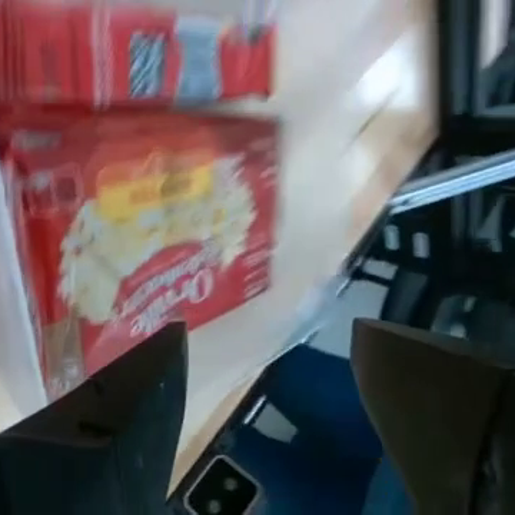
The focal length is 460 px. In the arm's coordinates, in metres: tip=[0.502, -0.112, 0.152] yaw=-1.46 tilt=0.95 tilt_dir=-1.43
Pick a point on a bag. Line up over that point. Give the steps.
Bag: pixel (146, 245)
Spot straight below the gripper: (11, 258)
Gap right in the image ≈ 0.059 m
Gap up in the image ≈ -0.008 m (measured in the arm's xy plane; from this camera angle, the point appears above the landing spot)
Image right, in the arm's axes = (cos(yaw), sin(yaw)) = (cos(-1.46), sin(-1.46)) = (0.111, -0.994)
Image up, in the arm's axes = (-sin(yaw), cos(yaw)) = (0.994, 0.111)
Move = gap right · image right + gap up · image up = 0.059 · (0.111, -0.994) + (-0.008) · (0.994, 0.111) = (-0.001, -0.060) m
New position = tip + move = (0.502, -0.112) + (-0.001, -0.060) = (0.501, -0.172) m
Distance to move = √((-0.001)² + (-0.060)²) = 0.060 m
Lined up already (within 0.02 m)? 0.060 ≥ 0.02, so no
